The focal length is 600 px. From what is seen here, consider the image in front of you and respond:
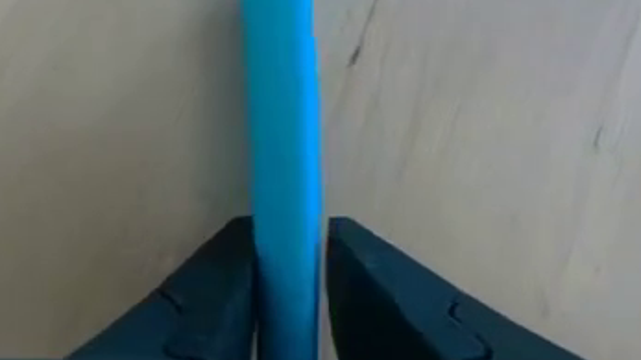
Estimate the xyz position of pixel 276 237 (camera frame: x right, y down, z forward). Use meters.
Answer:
(-0.006, 0.008, 0.082)

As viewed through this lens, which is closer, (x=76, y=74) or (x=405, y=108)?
(x=76, y=74)

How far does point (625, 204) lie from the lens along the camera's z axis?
0.126 metres

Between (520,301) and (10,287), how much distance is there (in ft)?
0.284

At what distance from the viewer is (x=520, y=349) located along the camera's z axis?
0.216ft

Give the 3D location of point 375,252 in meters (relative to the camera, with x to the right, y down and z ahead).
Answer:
(0.008, 0.010, 0.091)

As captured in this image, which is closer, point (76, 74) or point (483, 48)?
point (76, 74)

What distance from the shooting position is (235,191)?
3.61 inches

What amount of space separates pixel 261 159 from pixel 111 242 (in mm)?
25

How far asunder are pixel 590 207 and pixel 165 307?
8.7 centimetres

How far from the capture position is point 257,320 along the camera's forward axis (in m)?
0.085

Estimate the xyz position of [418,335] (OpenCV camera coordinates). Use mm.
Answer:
(10, 17, 68)

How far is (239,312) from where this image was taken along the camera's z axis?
74 mm

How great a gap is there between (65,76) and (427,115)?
60 millimetres

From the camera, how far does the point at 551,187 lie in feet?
0.388

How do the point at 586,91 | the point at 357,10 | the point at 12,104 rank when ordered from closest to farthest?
the point at 12,104 < the point at 357,10 < the point at 586,91

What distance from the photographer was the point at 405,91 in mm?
104

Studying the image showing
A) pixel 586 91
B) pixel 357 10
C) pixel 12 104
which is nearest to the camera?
pixel 12 104

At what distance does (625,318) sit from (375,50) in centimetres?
7.3

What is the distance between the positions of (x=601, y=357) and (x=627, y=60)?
58 millimetres

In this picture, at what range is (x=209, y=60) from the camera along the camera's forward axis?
89 mm

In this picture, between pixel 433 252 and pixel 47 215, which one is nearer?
pixel 47 215

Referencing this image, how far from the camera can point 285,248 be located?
83mm
